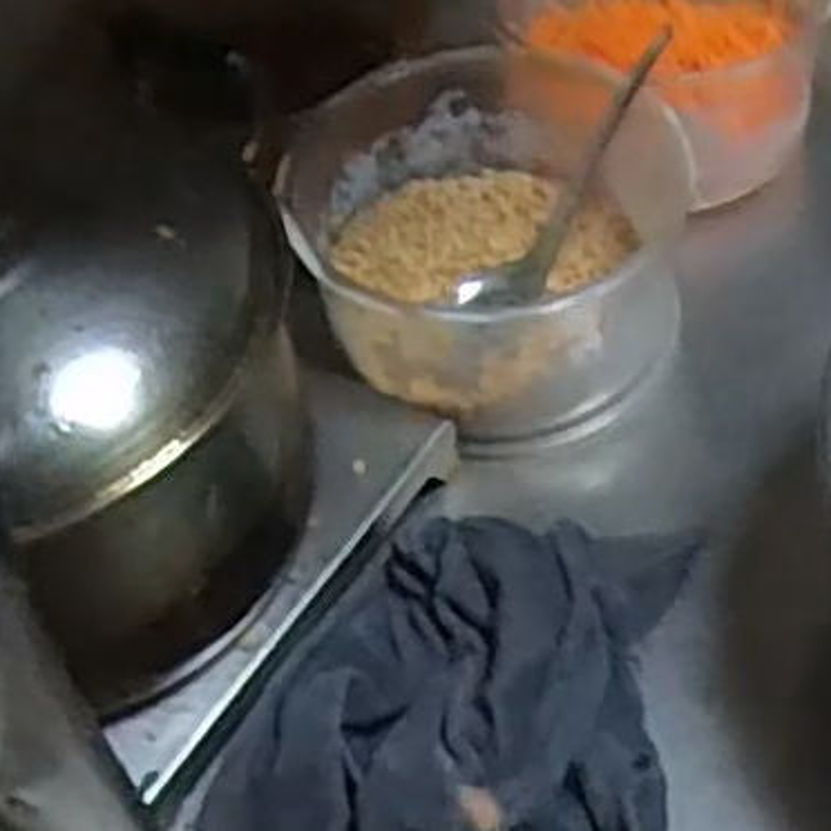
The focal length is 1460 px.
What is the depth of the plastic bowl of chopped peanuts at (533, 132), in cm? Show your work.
Endpoints: (275, 198), (695, 198)
True size ≈ 19.3 cm
Size in the image = 695 − 275 = 420 px
Depth = focal length × true size / size in the image = 1460 × 19.3 / 420 = 67.1 cm
